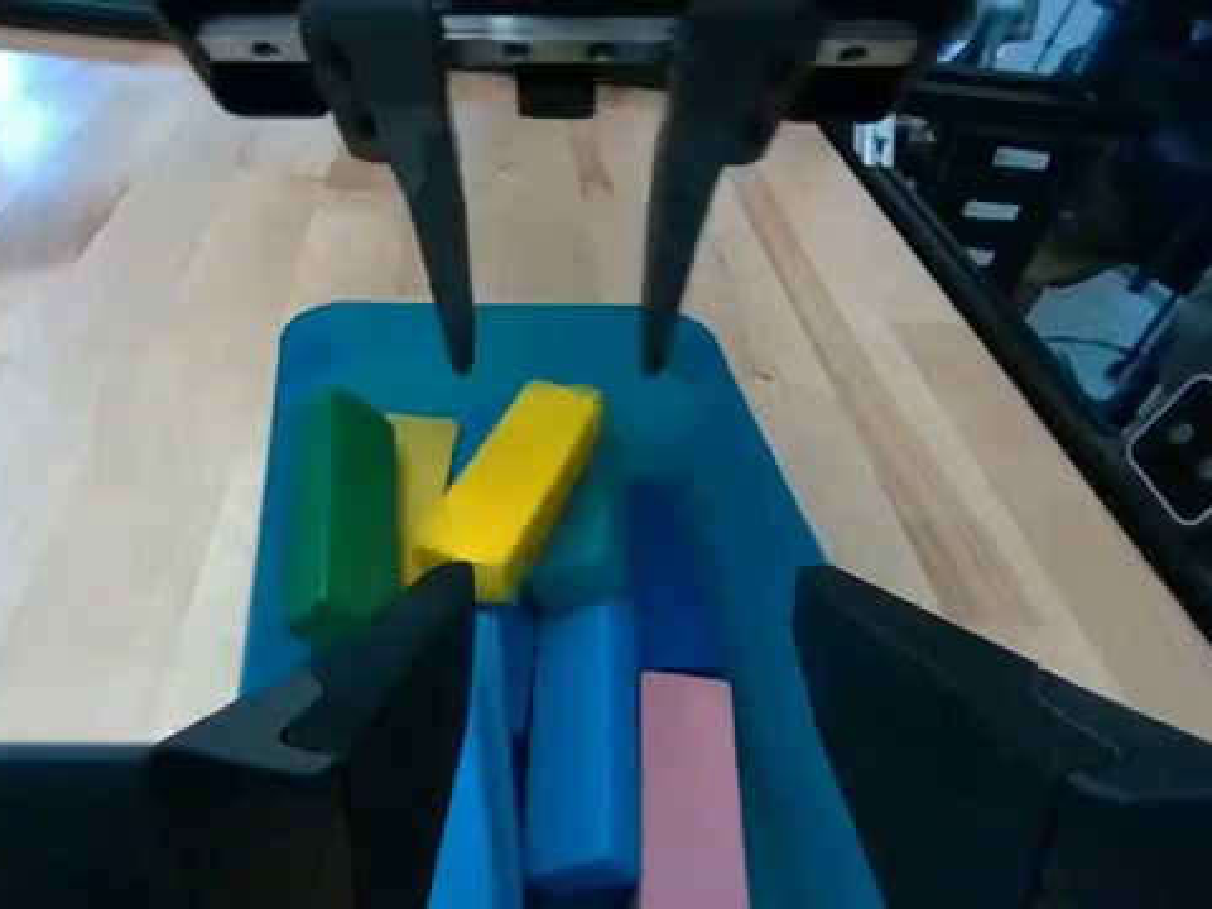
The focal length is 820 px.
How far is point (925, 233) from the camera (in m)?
0.470
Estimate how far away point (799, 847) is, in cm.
19.4
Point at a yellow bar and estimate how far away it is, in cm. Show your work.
Pixel: (513, 481)
Edge pixels: (474, 455), (564, 511)
Span in the image = sqrt((564 - 474)**2 + (511 - 455)**2) = 106 px
Real span ~ 2.9 cm
Distance = focal length * real span / span in the image = 820 * 2.9 / 106 = 22.4 cm
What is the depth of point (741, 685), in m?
0.225
